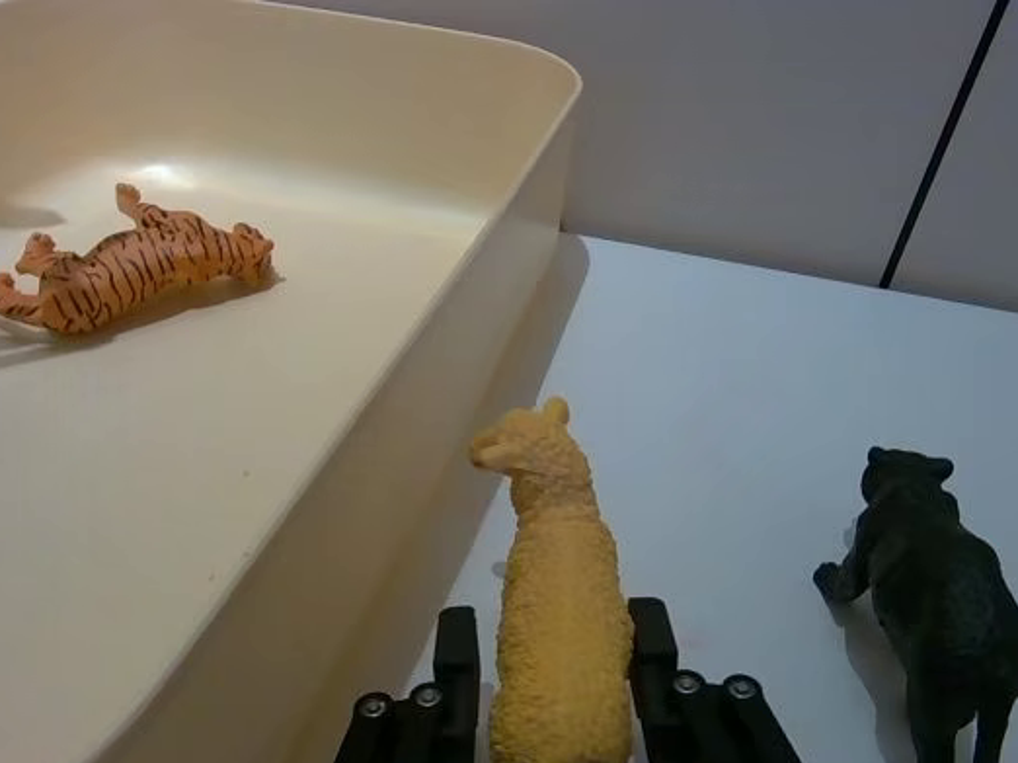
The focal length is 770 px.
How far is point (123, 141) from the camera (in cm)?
36.7
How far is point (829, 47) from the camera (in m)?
0.306
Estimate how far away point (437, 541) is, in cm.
23.3
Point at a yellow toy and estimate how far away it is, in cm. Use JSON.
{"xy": [554, 547], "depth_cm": 16.9}
